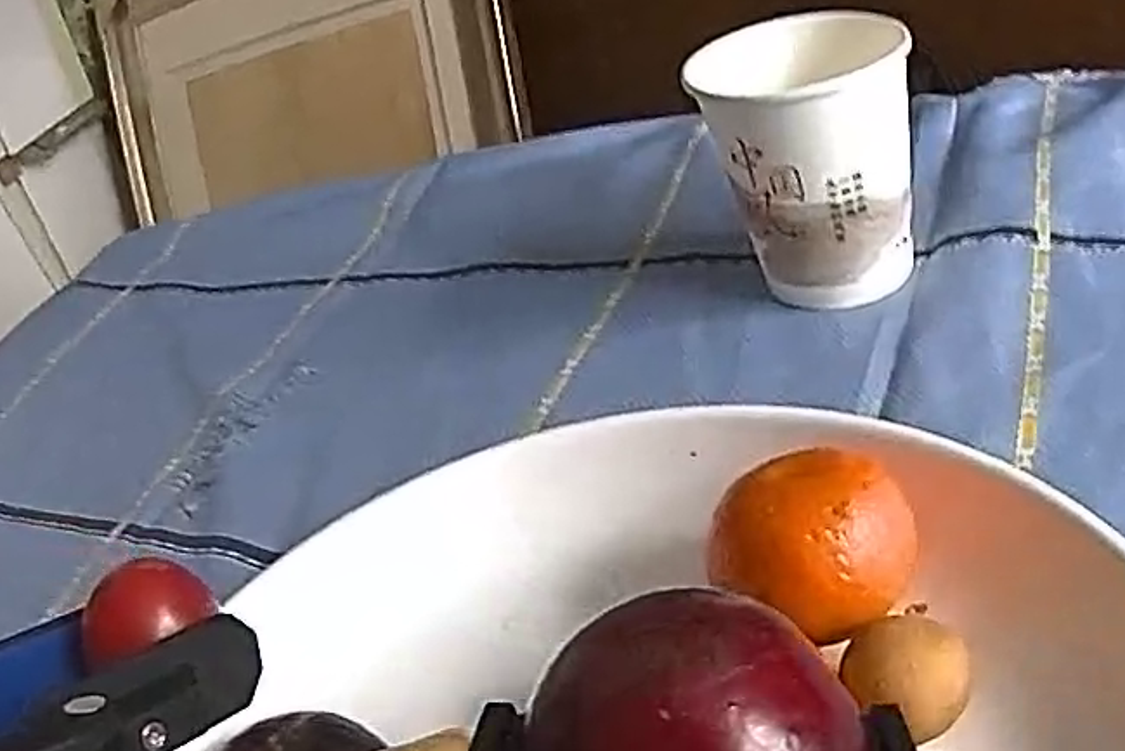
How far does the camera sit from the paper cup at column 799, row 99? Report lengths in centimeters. Approximately 29.9cm.
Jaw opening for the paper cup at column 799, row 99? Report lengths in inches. That'd be about 2.4in.
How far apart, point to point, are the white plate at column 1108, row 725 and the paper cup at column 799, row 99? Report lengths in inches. ~7.7in
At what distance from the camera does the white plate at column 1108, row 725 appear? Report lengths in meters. Estimated at 0.192m.
